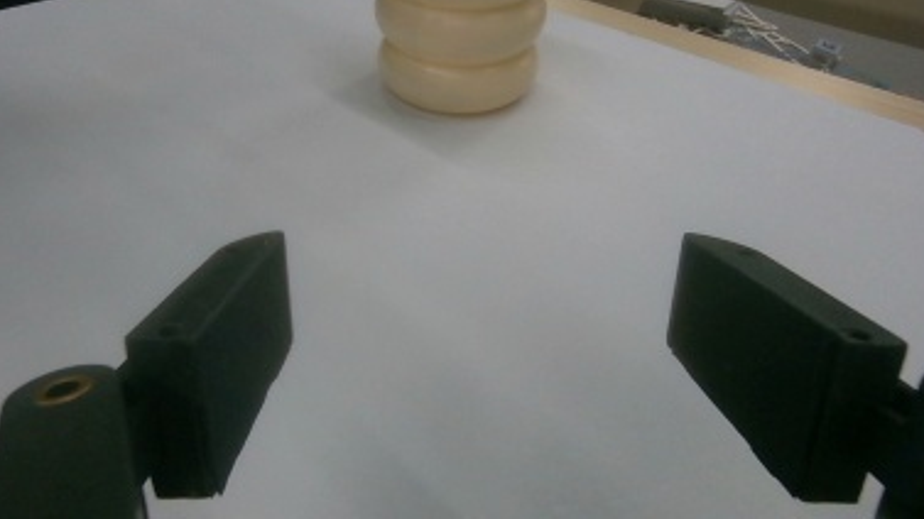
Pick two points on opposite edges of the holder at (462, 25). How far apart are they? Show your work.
Real span ≈ 9.5 cm
Edge pixels: (378, 23), (542, 23)
Span in pixels = 542 - 378 = 164 px
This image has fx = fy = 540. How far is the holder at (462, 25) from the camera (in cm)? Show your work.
Distance = focal length · real span / span in pixels = 540 · 9.5 / 164 = 31.3 cm
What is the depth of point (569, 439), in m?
0.181
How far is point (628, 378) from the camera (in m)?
0.198
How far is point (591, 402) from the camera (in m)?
0.191
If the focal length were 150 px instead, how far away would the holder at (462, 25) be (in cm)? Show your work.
Distance = focal length · real span / span in pixels = 150 · 9.5 / 164 = 8.7 cm
